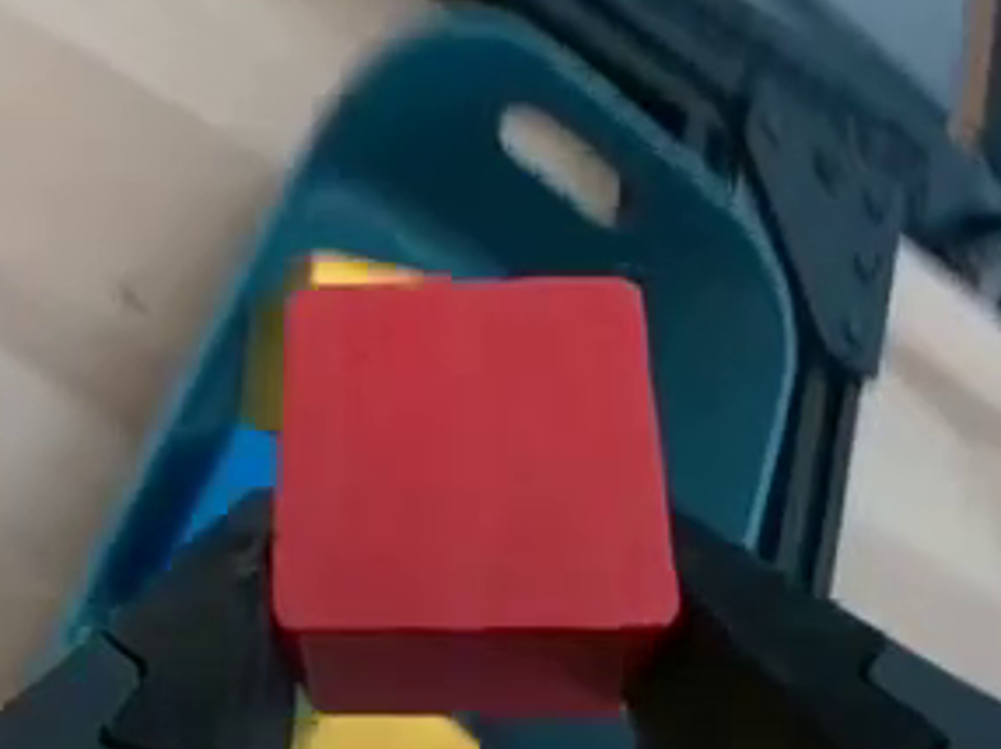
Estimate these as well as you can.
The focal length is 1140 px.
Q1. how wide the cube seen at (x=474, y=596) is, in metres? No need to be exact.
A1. 0.03m

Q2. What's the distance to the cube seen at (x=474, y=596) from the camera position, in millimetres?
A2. 80mm

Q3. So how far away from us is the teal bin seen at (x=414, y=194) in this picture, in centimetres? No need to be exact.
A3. 24cm

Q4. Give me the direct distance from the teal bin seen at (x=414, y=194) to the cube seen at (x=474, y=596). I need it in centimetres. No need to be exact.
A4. 17cm

